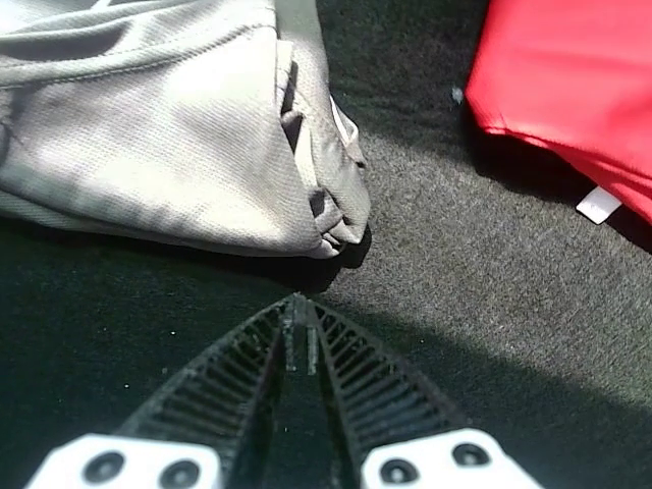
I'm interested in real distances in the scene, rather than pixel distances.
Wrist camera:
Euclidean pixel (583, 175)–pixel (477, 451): 19.1 centimeters
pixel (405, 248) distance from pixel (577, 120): 8.9 centimeters
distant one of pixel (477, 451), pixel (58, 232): pixel (58, 232)
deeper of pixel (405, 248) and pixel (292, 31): pixel (405, 248)
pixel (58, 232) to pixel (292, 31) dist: 13.2 centimeters
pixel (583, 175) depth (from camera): 22.5 centimeters
